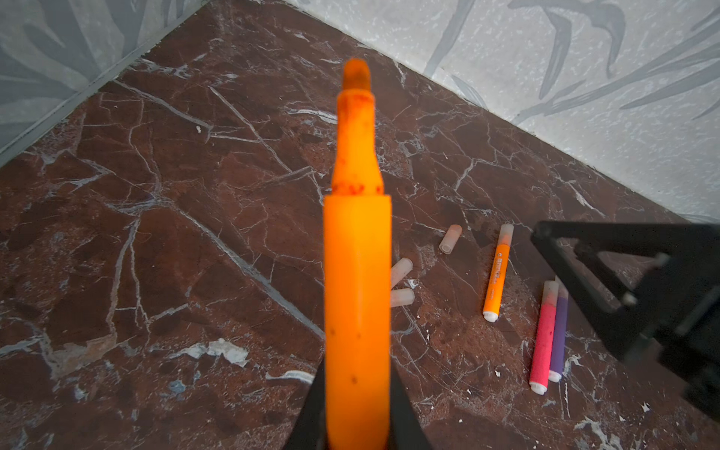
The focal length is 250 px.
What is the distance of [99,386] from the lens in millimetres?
173

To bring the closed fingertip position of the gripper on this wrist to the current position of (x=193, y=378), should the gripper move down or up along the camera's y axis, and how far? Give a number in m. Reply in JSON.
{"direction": "down", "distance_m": 0.058}

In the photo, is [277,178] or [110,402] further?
[277,178]

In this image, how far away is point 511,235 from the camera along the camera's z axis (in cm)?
34.1

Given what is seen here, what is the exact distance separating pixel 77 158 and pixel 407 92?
41.4 centimetres

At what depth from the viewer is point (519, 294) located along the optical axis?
319mm

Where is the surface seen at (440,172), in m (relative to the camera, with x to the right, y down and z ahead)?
(0.118, -0.070, 0.366)

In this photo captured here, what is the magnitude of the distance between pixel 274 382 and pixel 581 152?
2.244 feet

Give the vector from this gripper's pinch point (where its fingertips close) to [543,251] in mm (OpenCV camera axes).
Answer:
(121, -34, 71)

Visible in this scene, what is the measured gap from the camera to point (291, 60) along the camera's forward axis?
0.37 metres

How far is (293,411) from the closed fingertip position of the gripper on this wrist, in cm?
14.7

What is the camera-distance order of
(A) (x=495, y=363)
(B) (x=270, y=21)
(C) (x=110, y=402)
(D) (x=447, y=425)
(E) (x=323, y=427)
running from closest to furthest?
(E) (x=323, y=427)
(C) (x=110, y=402)
(D) (x=447, y=425)
(A) (x=495, y=363)
(B) (x=270, y=21)

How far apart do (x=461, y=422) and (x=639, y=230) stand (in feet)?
0.68

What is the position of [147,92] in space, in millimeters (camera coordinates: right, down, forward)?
(-229, -133, 273)

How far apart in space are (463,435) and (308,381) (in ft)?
0.50

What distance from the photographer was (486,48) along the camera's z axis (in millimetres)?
435

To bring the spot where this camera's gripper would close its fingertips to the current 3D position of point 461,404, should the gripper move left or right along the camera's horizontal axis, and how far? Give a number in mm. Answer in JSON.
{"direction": "right", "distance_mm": 99}

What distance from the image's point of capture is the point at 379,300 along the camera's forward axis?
54 millimetres

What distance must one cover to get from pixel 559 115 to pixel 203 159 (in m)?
0.61

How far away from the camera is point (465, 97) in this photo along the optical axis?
48.6 centimetres

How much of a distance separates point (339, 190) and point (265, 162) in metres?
0.26

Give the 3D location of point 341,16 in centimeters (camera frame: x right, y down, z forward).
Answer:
(-3.1, -34.2, 44.6)

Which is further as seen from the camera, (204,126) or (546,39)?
(546,39)

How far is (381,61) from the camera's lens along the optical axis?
43.2cm

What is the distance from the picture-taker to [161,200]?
23.4cm

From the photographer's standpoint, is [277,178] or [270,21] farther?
[270,21]

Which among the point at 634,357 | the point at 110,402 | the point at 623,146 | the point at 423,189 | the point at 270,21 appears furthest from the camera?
the point at 623,146
